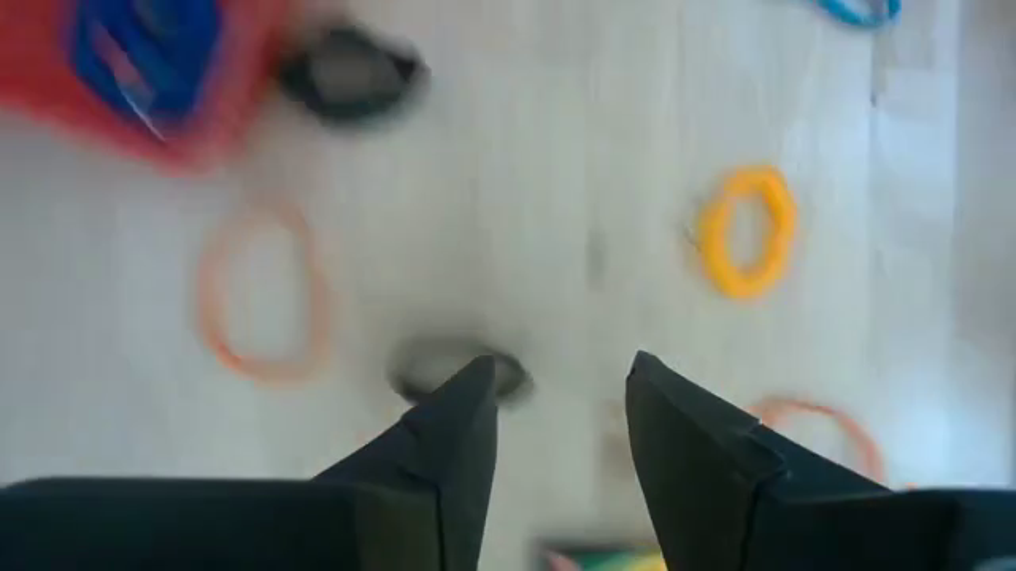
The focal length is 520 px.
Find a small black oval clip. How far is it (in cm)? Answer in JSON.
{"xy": [351, 76], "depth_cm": 18.7}
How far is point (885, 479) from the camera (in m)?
0.257
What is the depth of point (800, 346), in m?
0.243
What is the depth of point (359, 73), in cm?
18.7
